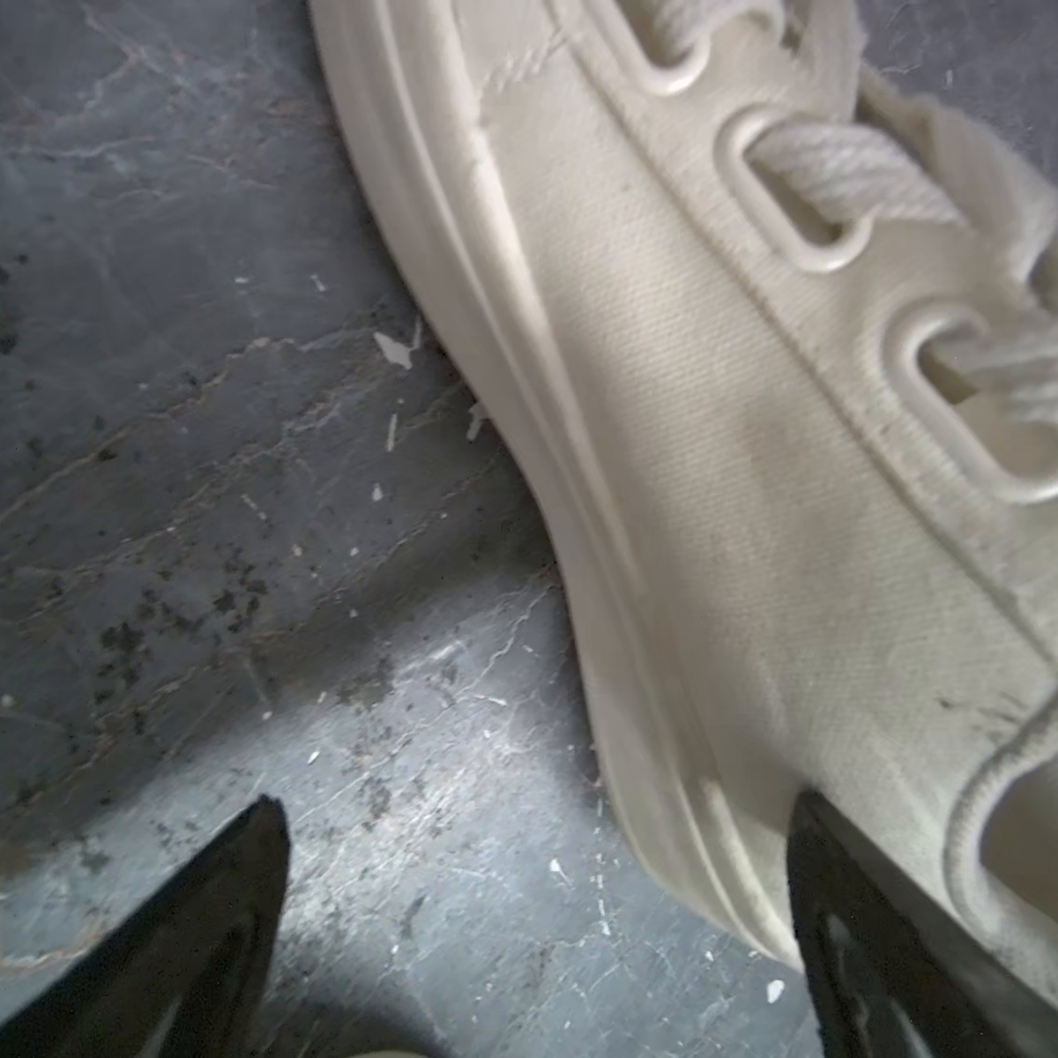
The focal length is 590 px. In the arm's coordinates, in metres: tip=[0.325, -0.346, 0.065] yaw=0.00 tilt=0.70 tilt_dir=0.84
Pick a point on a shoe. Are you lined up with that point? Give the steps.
Shoe: pixel (865, 424)
Going straight down, the gripper lands at: (435, 742)
Offset right in the picture ≈ 0.032 m
Offset up in the picture ≈ 0.060 m
Picture right, in the arm's axes = (cos(yaw), sin(yaw)) = (cos(0.00), sin(0.00)) = (1.000, 0.000)
Picture up, in the arm's axes = (-sin(yaw), cos(yaw)) = (0.000, 1.000)
Move = offset right × picture right + offset up × picture up = 0.032 × (1.000, 0.000) + 0.060 × (0.000, 1.000) = (0.032, 0.060) m
New position = tip + move = (0.325, -0.346) + (0.032, 0.060) = (0.357, -0.286) m
Distance to move = √(0.032² + 0.060²) = 0.068 m
Lined up (within 0.02 m)? 0.068 ≥ 0.02, so no
